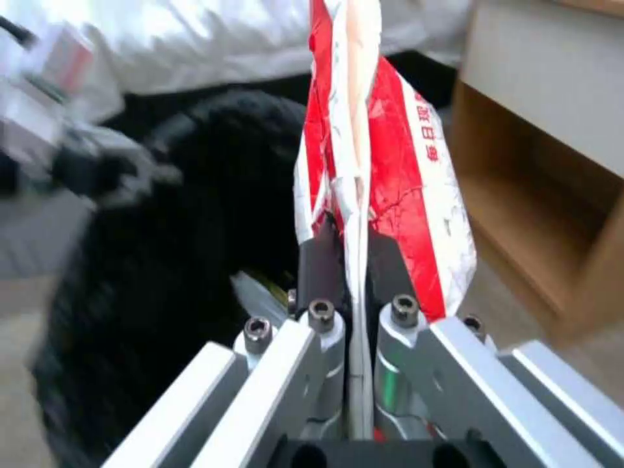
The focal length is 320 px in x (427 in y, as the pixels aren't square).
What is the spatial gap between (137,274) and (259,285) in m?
0.13

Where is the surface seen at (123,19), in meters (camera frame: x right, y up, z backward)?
(-0.318, 0.272, -0.529)

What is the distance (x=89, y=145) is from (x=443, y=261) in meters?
0.27

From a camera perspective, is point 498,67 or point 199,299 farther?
point 498,67

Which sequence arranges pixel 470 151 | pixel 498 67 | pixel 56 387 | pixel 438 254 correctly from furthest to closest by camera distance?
pixel 470 151
pixel 498 67
pixel 56 387
pixel 438 254

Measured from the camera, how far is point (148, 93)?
0.61 meters

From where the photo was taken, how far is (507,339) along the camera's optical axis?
2.065ft

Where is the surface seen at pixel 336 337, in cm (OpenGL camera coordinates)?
(0.7, -2.2, -9.0)

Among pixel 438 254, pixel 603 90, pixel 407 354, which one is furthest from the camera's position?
pixel 603 90

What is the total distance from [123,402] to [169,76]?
0.48m

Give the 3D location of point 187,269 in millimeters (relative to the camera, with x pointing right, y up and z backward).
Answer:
(-135, -28, -343)

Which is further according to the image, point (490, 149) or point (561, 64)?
point (490, 149)

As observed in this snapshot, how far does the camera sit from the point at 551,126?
0.55m

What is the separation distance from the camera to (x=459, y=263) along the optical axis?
13.8cm

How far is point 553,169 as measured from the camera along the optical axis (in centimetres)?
85.4

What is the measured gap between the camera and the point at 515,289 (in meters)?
0.68

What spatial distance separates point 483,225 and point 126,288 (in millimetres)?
737

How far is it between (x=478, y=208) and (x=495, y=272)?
0.12 metres

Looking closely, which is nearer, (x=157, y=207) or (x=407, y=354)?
(x=407, y=354)

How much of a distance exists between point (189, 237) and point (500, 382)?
1.062ft

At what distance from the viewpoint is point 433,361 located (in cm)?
7.9

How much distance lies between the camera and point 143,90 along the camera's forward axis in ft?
1.99

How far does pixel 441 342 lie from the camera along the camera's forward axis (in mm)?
76
